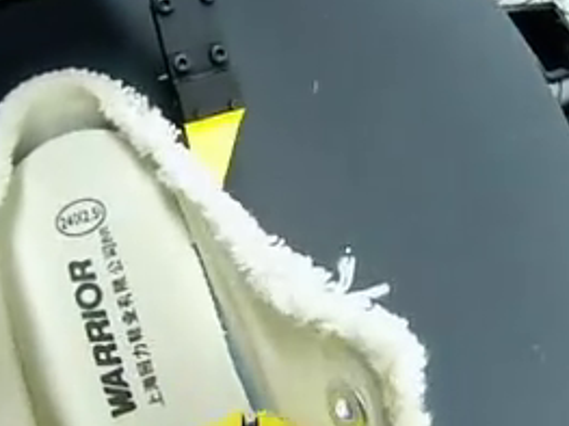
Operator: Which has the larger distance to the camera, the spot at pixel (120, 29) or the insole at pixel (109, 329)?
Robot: spot at pixel (120, 29)
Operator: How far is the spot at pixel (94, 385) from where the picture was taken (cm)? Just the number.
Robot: 12.4
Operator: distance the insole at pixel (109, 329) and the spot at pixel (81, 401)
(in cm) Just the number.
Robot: 2.5
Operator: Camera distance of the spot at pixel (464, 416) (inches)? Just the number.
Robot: 6.7
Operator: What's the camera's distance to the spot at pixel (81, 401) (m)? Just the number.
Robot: 0.121
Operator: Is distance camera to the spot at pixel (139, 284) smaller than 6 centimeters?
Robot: no
